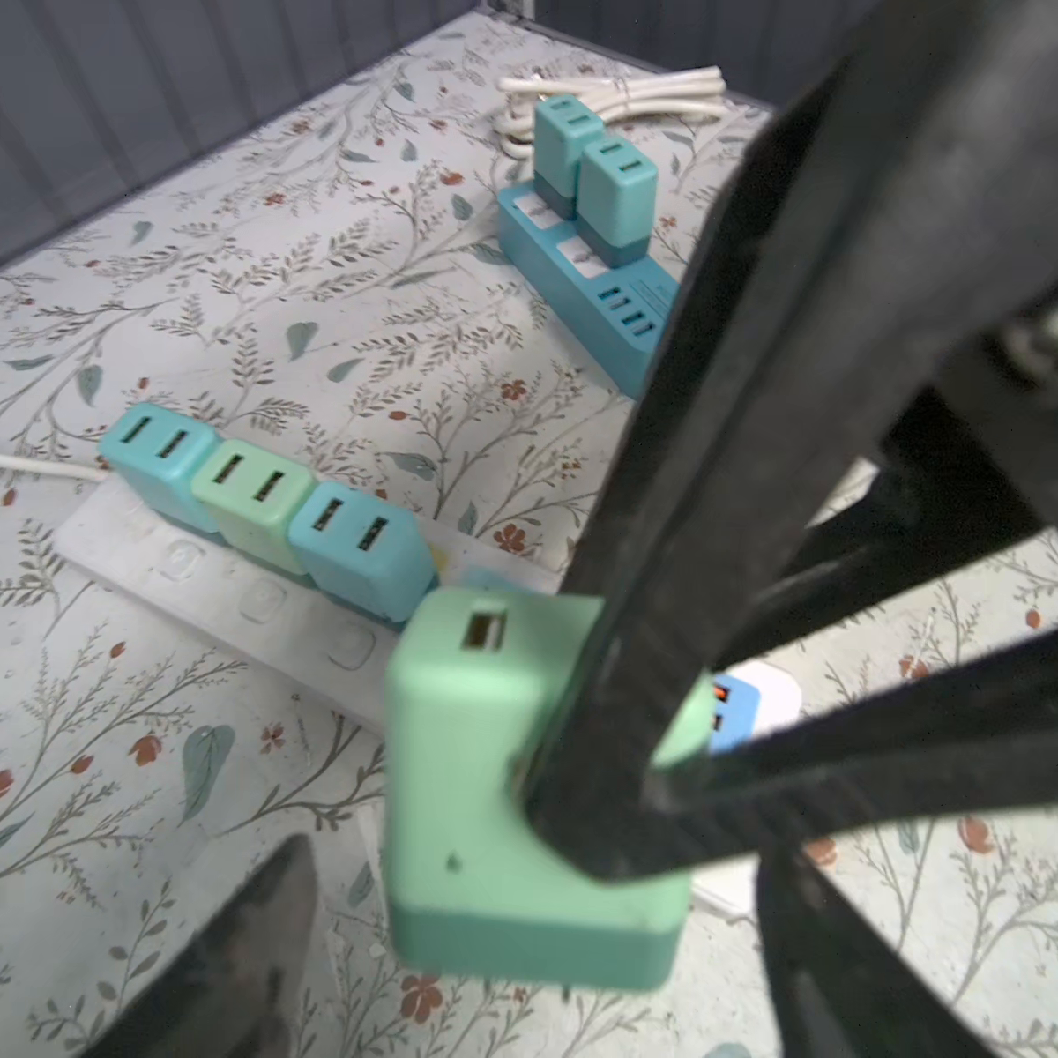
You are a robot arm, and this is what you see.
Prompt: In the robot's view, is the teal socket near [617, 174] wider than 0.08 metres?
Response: no

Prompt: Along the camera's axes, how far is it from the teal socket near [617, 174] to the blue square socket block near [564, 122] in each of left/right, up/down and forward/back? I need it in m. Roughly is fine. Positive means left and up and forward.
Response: +0.02, +0.04, +0.02

